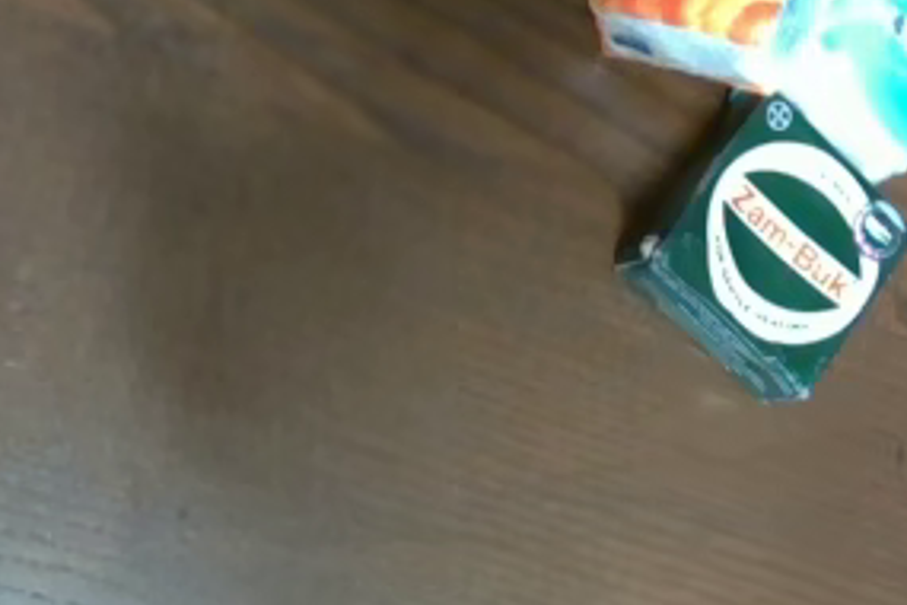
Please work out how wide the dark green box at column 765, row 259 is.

2.4 inches

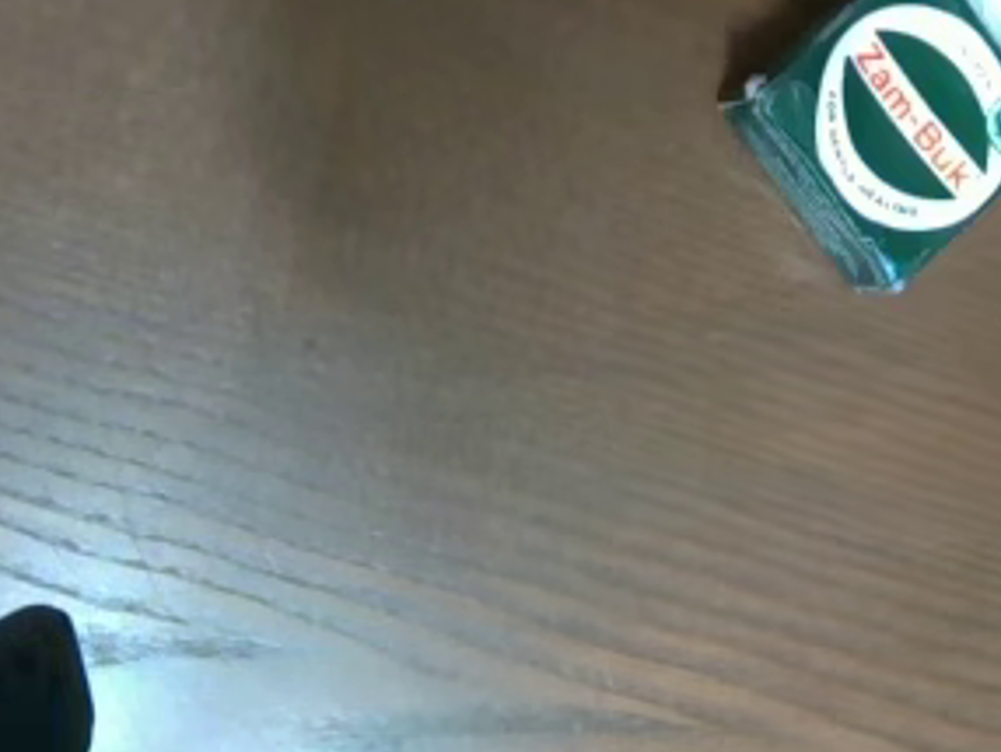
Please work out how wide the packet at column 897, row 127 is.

2.5 inches

